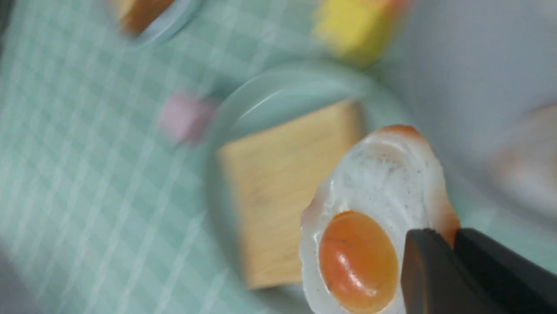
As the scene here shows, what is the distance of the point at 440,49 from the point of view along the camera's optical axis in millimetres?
235

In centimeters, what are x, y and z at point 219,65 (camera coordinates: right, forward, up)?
(-6.1, 35.8, 9.0)

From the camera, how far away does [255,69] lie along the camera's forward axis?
33.2 centimetres

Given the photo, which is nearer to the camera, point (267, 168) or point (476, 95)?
point (476, 95)

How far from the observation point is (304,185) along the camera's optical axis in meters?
0.270

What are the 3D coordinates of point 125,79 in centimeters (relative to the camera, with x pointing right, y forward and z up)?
(-18.0, 44.2, 9.5)

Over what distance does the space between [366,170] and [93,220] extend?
0.409 meters

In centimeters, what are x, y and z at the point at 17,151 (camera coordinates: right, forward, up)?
(-40.8, 60.1, 2.0)

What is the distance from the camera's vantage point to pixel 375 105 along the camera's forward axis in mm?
250

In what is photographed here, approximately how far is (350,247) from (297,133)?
13.7 centimetres

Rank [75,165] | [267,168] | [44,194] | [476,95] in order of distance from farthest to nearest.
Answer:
[44,194], [75,165], [267,168], [476,95]

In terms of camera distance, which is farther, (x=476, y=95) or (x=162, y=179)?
(x=162, y=179)

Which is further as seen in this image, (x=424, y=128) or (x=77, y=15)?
(x=77, y=15)

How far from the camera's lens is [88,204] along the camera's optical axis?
47.4 cm

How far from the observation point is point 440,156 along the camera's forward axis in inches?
8.91

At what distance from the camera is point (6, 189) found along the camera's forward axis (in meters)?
0.616

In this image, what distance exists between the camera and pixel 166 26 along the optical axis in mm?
393

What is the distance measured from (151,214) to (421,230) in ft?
1.134

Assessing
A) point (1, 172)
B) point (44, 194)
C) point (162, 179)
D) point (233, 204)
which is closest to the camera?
point (233, 204)

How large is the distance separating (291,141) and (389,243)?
0.148 metres

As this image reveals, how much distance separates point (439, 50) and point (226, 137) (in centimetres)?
17.7

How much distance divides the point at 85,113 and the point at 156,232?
0.198 meters

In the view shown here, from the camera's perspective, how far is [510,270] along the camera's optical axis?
0.089 meters
